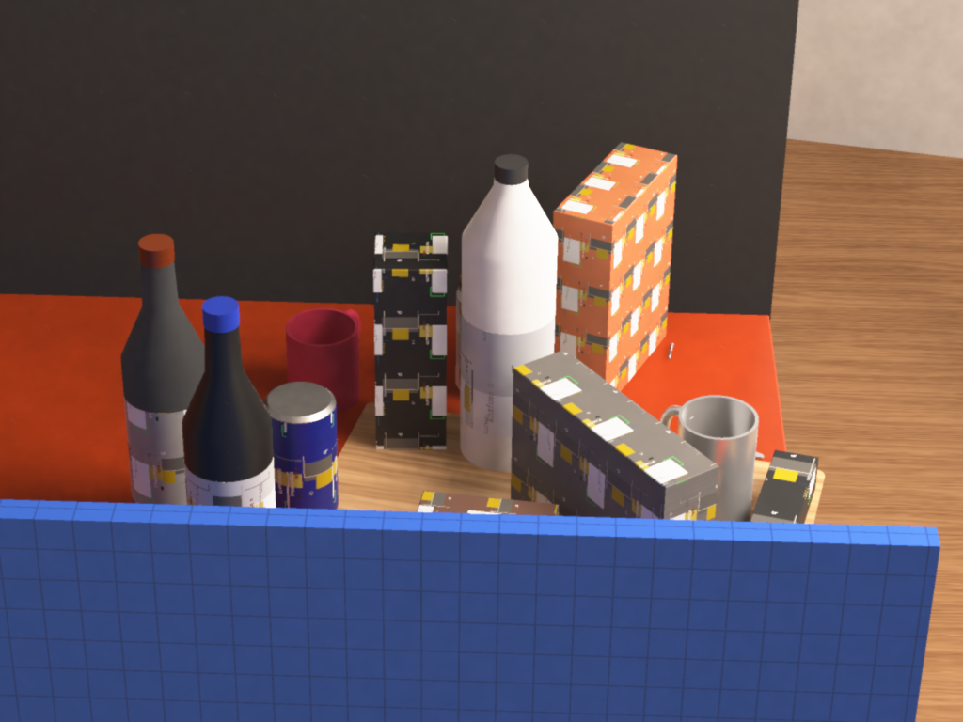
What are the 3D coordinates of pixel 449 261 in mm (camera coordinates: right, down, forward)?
(-34, -108, 2598)

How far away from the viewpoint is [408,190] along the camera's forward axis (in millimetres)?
2553

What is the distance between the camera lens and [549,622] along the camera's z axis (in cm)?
153.8

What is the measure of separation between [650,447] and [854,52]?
9.132 feet

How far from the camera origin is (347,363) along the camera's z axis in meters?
2.34

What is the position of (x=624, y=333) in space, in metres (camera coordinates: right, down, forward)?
(0.143, -0.028, 2.372)

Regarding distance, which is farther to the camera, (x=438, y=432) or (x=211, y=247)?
(x=211, y=247)

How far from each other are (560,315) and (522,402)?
0.19 m

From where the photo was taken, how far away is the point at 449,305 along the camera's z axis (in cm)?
262.8

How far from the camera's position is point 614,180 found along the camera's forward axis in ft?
7.66

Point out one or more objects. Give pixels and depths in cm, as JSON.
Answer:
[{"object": "box", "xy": [600, 449], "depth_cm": 207.9}]

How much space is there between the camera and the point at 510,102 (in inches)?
98.14

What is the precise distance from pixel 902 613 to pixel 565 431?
63.4 centimetres

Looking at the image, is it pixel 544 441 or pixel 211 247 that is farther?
pixel 211 247

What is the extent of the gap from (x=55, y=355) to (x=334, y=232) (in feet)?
1.10

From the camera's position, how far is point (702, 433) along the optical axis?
2215 millimetres

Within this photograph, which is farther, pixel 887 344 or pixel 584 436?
pixel 887 344

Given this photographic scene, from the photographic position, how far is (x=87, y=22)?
8.070 ft
